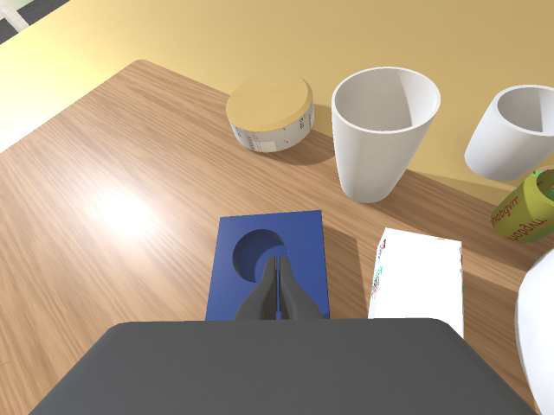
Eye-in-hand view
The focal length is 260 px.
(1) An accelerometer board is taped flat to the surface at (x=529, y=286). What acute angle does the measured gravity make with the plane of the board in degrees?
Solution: 5
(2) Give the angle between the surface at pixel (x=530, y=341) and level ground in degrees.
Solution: 86
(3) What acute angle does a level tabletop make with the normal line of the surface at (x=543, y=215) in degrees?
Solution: 0
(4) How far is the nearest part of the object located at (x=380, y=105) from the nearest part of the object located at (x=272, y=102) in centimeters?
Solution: 4.9
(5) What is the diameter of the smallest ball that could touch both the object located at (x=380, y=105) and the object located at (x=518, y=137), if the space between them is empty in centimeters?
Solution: 5.1
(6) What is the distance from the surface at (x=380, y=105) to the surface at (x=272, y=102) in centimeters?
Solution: 9.9
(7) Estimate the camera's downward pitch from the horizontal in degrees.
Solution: 58
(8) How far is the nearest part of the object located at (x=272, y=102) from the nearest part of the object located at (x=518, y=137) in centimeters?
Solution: 13.1
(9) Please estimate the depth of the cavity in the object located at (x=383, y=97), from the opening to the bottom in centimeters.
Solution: 7.7
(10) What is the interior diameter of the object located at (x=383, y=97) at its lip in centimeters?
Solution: 5.5
